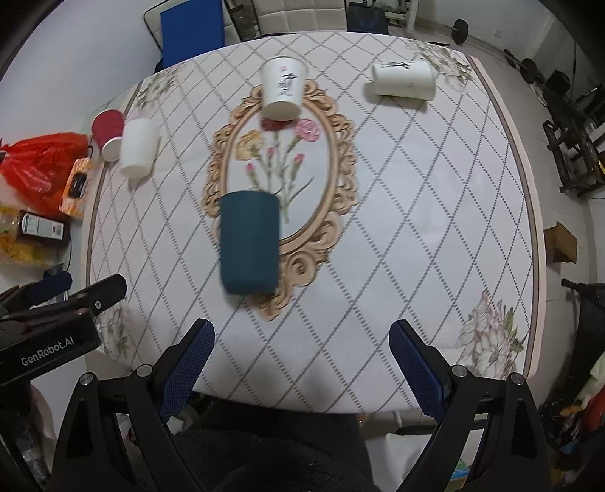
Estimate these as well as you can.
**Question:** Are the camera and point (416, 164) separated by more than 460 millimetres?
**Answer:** No.

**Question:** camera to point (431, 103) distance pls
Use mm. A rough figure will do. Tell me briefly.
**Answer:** Maybe 272 millimetres.

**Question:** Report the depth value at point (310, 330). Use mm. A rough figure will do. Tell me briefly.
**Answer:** Around 266 millimetres.

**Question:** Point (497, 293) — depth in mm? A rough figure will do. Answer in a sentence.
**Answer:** It's roughly 234 millimetres from the lens.

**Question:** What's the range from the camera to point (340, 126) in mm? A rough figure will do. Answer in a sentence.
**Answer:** Point (340, 126) sits about 286 millimetres away.

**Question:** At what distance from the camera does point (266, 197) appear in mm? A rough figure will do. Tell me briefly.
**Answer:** 232 millimetres.

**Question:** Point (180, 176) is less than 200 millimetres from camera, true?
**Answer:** No.

